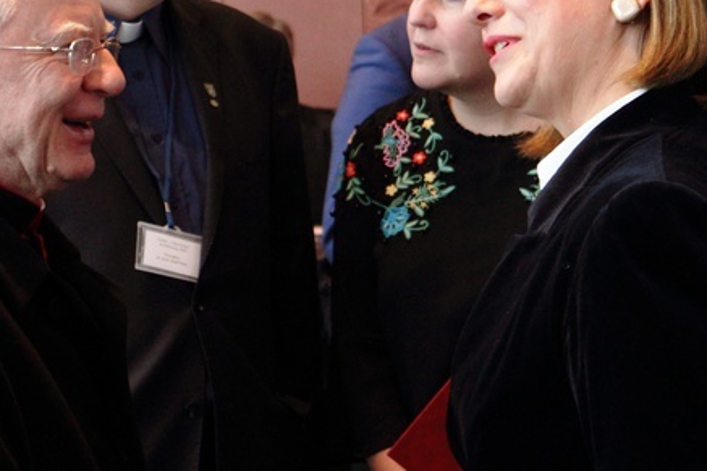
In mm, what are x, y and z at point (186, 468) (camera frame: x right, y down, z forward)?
(-318, 445, 2793)

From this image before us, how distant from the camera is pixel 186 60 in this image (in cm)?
297

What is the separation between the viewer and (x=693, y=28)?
68.9 inches

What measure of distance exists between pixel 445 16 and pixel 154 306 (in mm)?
822

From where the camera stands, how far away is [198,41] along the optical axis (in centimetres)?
303

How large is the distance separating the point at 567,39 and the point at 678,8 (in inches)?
5.6

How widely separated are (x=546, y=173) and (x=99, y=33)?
27.4 inches

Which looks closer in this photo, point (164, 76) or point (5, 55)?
point (5, 55)

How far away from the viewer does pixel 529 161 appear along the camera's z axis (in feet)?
9.51

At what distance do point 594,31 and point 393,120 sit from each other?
1258 millimetres

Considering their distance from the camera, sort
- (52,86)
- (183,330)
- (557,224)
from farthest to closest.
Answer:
(183,330), (52,86), (557,224)

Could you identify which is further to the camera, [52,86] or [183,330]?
[183,330]

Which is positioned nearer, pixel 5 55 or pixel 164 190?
pixel 5 55

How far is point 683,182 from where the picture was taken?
1.57 meters

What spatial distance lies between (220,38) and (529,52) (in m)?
1.37

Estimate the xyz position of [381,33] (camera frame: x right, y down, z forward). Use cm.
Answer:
(7, -52, 375)

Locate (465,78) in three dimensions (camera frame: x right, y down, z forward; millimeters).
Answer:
(225, -316, 2916)

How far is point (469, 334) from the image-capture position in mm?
1810

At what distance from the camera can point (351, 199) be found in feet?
9.87

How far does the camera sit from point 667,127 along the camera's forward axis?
1712mm

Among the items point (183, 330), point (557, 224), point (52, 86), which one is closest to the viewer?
point (557, 224)

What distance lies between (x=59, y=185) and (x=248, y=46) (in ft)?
3.67

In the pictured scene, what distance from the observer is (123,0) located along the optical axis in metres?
2.94
